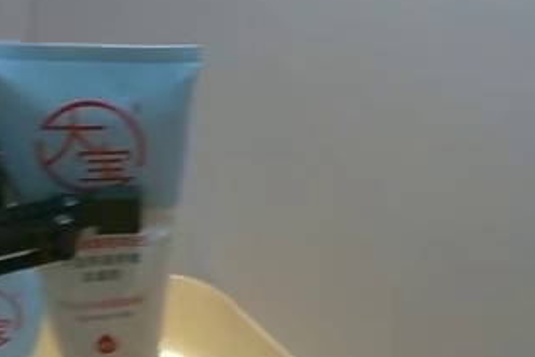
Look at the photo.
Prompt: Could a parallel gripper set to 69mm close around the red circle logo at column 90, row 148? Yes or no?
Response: Yes.

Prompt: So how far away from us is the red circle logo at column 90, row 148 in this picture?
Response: ~23.9cm.

